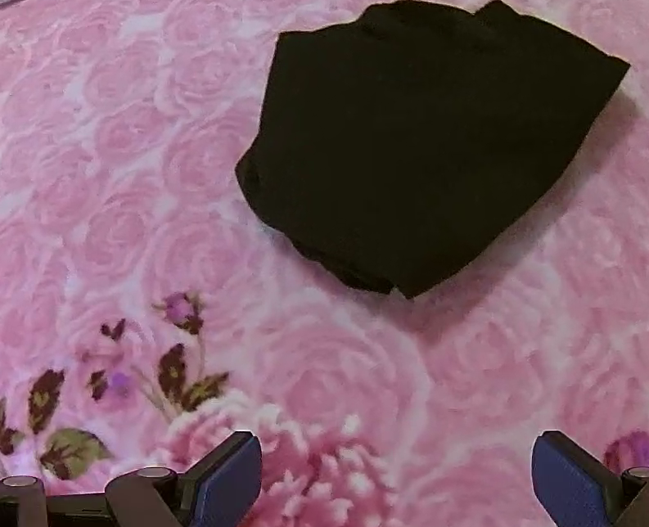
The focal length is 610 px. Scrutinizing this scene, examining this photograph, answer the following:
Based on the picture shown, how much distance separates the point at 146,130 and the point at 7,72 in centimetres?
36.6

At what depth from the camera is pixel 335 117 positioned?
21.03 inches

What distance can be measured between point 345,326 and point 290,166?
0.149m

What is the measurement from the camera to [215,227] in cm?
56.6

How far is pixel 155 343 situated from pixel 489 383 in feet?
0.932

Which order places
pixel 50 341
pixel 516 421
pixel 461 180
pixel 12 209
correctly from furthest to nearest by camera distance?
1. pixel 12 209
2. pixel 50 341
3. pixel 461 180
4. pixel 516 421

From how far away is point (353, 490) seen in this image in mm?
421

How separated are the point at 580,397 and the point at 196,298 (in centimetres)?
33.0

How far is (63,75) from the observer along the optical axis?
0.778 metres

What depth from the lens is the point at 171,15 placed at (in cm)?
77.6

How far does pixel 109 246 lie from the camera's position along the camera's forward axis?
592mm

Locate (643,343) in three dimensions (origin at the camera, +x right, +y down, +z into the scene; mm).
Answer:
(239, 59, 411)

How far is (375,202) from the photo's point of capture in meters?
0.482

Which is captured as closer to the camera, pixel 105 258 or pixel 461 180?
pixel 461 180

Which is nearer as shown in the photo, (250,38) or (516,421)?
(516,421)

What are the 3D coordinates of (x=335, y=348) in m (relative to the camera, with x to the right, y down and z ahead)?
(0.009, 0.066, 0.472)

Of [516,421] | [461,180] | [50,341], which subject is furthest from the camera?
[50,341]

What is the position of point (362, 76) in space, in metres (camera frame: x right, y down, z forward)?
(0.032, -0.173, 0.546)

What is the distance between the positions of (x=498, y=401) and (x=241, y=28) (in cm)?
54.7

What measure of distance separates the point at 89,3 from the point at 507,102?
2.278ft

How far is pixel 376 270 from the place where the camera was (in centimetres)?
45.6

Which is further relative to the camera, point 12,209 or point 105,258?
point 12,209

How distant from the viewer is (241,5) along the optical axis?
745 mm
